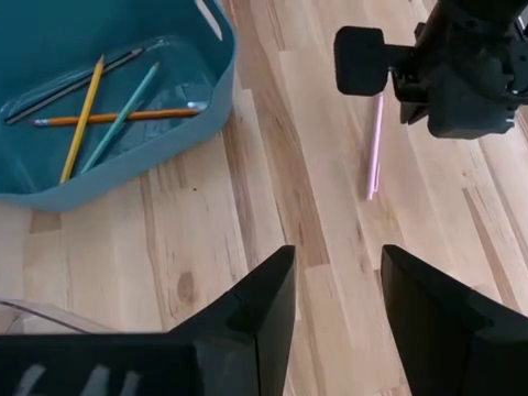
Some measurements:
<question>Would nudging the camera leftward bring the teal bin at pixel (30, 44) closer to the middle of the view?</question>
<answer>Yes</answer>
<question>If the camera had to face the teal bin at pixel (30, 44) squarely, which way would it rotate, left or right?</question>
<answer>Left</answer>
